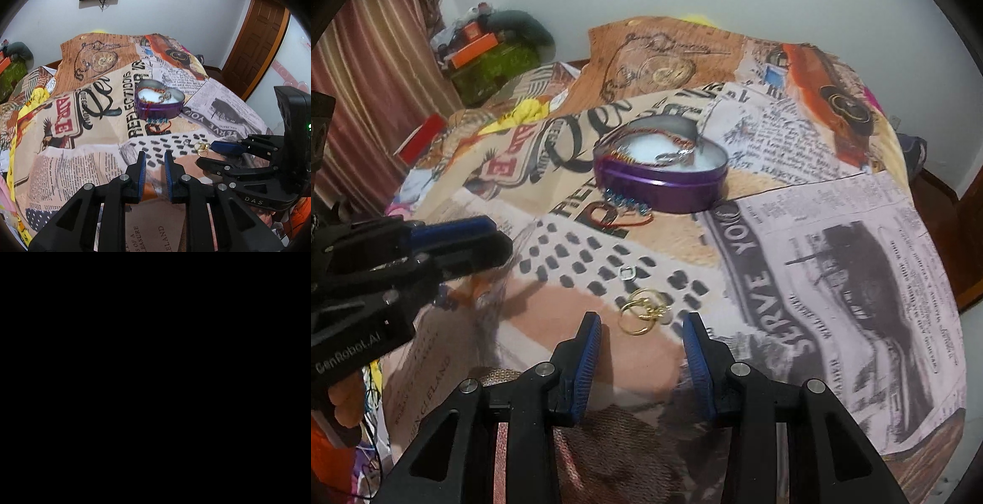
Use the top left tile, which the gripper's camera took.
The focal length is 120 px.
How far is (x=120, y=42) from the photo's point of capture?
1.640 feet

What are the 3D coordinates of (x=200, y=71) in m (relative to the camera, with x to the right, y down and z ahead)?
(0.259, -0.310, 0.611)

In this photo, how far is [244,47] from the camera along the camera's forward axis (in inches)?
47.18

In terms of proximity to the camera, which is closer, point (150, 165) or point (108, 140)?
point (150, 165)

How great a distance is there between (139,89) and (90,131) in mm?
126

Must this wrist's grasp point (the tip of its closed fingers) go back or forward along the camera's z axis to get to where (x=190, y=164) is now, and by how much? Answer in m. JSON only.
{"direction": "forward", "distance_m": 0.023}

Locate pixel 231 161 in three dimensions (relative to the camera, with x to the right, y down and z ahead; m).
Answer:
(0.119, 0.057, 0.155)

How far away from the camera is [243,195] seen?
0.068 m

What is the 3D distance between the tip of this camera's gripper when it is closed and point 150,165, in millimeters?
24

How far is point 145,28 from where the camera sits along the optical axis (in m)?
1.039

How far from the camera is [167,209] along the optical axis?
104 mm

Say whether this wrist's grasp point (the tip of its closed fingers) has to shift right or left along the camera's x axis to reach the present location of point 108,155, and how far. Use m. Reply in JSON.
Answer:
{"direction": "left", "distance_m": 0.067}

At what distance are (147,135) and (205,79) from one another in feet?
0.985

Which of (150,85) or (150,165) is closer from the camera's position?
(150,165)

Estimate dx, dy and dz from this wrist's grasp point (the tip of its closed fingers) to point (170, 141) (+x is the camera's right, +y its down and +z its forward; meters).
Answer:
(0.022, -0.010, 0.053)

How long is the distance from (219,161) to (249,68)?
6.572ft

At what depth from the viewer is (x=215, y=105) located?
272 mm

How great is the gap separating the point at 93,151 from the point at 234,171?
0.602ft

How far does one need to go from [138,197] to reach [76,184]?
11.1 cm

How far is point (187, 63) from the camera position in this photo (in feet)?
1.977

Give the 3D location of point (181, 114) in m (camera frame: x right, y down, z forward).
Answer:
(0.052, -0.020, 0.238)

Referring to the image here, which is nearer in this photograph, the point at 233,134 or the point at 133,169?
the point at 133,169

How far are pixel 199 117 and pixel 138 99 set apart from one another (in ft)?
0.414

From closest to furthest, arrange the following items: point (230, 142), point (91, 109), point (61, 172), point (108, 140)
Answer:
point (61, 172) < point (230, 142) < point (108, 140) < point (91, 109)

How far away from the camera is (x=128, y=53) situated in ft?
1.461

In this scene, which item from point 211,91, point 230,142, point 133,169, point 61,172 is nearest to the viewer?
point 133,169

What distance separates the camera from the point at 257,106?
86.6 cm
